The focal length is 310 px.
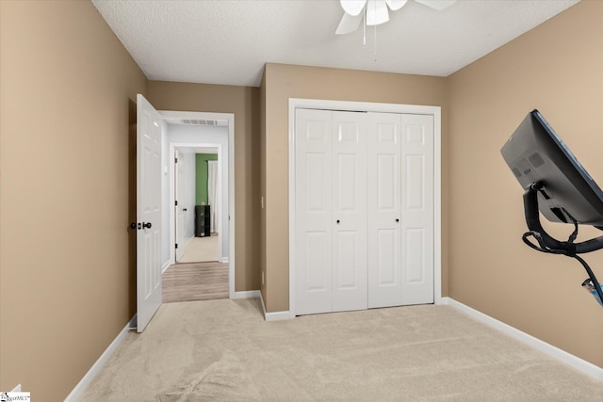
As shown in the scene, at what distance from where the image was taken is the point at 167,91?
3.52m

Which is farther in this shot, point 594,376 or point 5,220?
point 594,376

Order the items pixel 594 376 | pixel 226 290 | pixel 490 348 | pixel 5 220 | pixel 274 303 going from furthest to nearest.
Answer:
pixel 226 290 → pixel 274 303 → pixel 490 348 → pixel 594 376 → pixel 5 220

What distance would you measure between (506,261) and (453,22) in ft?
6.74

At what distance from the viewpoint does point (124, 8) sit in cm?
214

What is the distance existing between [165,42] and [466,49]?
8.77 ft

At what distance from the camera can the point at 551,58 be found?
2322 millimetres

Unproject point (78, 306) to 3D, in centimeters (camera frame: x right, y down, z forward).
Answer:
(-137, 65, 189)

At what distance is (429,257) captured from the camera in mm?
3479

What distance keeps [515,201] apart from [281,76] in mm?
2410

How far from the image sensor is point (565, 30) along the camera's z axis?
2.23 m

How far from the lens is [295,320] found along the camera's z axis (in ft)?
9.94

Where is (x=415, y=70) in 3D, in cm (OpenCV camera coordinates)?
(121, -139, 328)

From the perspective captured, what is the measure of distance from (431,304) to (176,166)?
15.0 ft

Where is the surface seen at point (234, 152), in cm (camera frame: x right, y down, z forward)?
(-80, -57, 368)

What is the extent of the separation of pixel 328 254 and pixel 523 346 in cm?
178

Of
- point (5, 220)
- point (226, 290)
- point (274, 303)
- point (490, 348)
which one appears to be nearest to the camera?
point (5, 220)

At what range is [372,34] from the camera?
2.54 m

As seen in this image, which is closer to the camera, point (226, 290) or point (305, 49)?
point (305, 49)

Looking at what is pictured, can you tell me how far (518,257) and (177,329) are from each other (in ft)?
10.0

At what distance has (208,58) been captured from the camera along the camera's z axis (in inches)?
116

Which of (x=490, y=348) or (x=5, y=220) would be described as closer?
(x=5, y=220)

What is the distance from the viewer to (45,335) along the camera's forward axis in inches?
61.1
